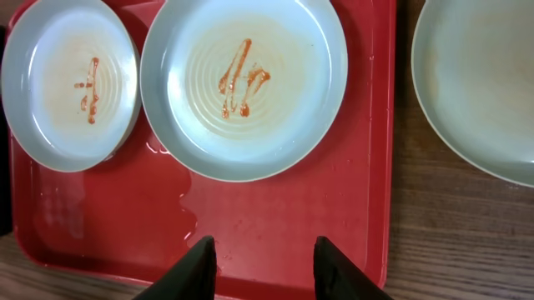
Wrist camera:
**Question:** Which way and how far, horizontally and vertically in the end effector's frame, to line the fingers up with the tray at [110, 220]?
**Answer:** Left 6.7 in, down 4.8 in

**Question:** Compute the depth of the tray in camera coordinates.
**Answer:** 11.6 in

